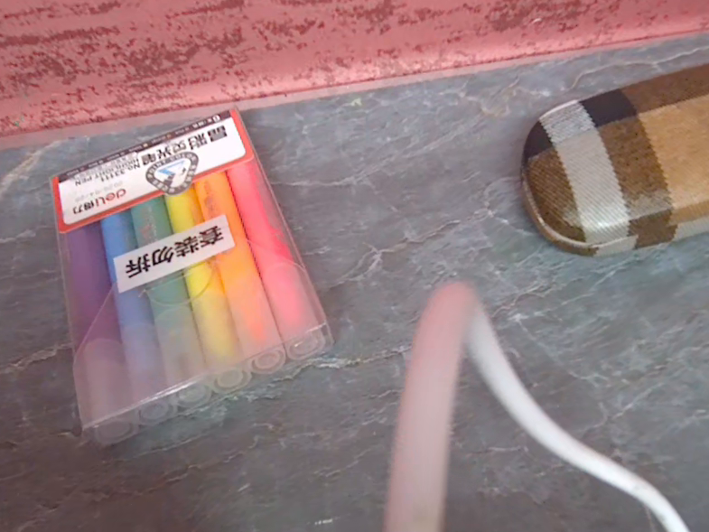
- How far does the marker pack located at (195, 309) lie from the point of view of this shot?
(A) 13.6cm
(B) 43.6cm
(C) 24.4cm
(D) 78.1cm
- C
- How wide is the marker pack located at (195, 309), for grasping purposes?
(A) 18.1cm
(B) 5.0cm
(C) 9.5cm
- C
